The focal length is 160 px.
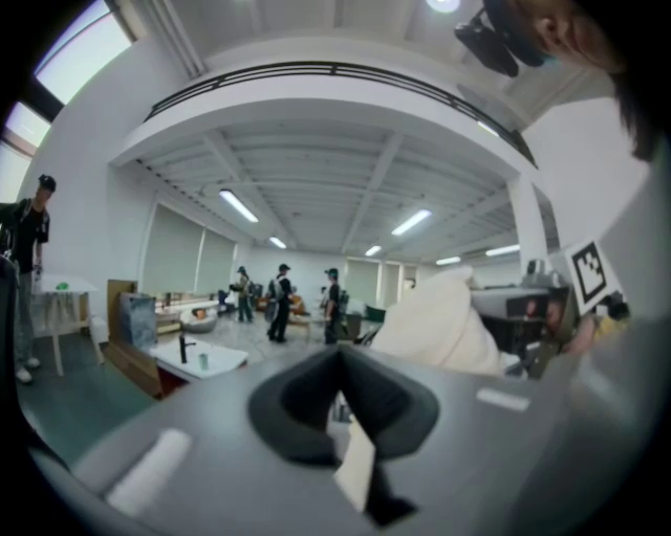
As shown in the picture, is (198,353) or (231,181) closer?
(198,353)

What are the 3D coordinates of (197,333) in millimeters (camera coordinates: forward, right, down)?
(2553, -2938, 1373)

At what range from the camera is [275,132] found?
1.34 m

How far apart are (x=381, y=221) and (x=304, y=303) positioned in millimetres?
3932

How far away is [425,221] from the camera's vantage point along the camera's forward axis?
10.443ft

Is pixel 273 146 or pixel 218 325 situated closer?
pixel 273 146

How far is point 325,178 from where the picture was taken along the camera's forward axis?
2.17 m

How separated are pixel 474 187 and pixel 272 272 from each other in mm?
6113

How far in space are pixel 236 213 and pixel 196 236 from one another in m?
1.20

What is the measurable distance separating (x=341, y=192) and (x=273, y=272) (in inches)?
168.40

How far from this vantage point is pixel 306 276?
5.68 m

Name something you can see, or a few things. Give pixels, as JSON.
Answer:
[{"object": "garment", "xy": [441, 325]}]

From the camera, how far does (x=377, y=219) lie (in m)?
3.40

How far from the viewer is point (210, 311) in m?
3.21

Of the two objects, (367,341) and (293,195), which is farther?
(293,195)

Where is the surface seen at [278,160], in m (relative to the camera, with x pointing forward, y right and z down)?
(1.803, -0.782, -1.458)

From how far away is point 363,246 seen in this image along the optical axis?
5.25 meters

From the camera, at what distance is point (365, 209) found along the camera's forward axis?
2.71m
